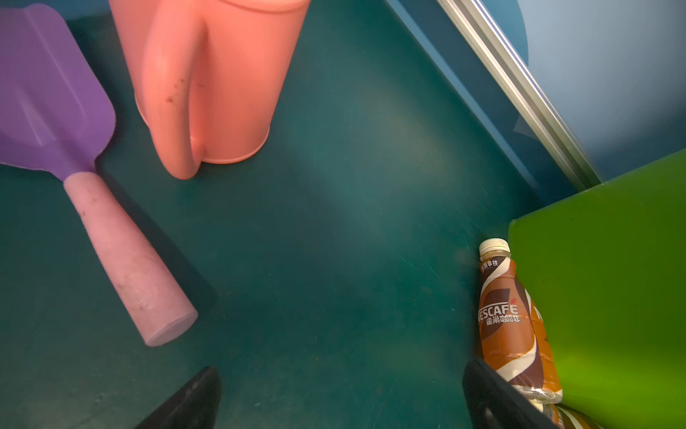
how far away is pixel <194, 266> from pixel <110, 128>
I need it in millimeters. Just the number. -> 97
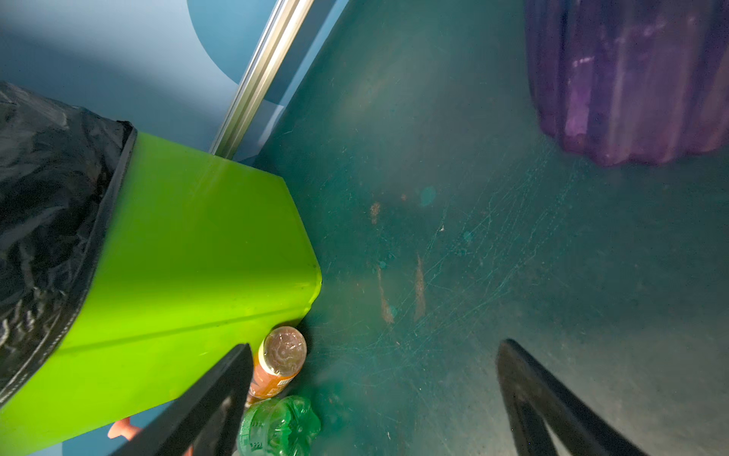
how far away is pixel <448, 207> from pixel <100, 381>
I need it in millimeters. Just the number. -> 339
